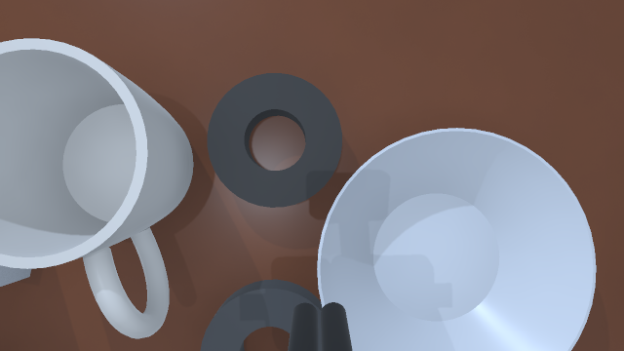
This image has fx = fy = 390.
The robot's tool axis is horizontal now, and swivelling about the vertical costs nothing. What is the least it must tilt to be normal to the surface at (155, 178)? about 1 deg
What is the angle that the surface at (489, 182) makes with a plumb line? about 47 deg
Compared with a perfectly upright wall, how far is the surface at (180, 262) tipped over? about 90 deg
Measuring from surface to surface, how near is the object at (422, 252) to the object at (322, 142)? about 16 mm
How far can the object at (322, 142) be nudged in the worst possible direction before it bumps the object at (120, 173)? about 11 mm
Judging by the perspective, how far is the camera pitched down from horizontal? about 88 deg
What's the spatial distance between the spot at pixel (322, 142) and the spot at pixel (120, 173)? about 110 mm
